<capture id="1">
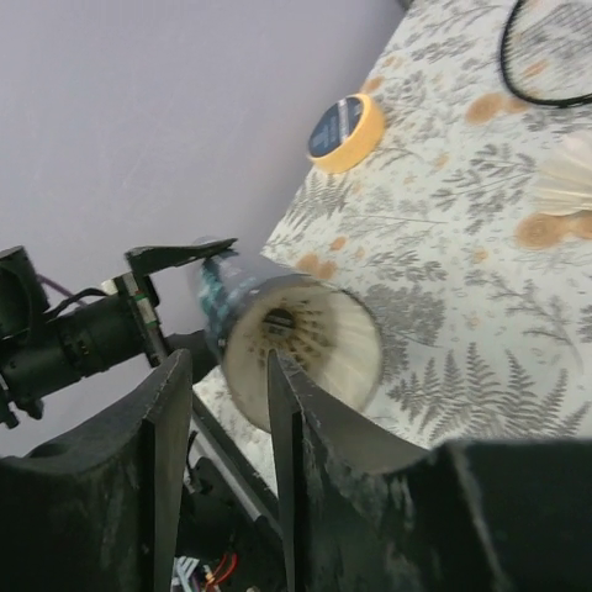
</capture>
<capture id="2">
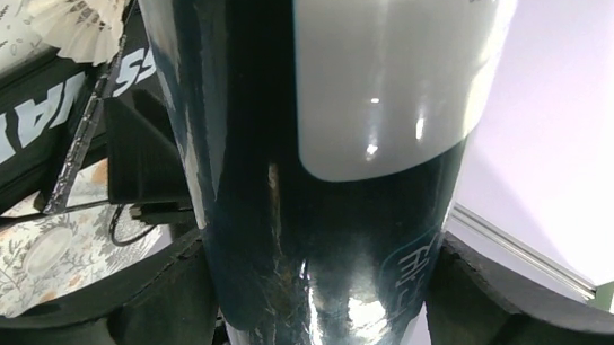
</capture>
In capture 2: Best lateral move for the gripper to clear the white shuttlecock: right.
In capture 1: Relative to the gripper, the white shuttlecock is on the right.
